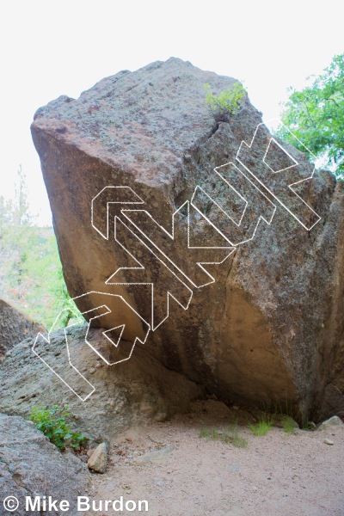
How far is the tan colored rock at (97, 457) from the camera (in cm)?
289.5
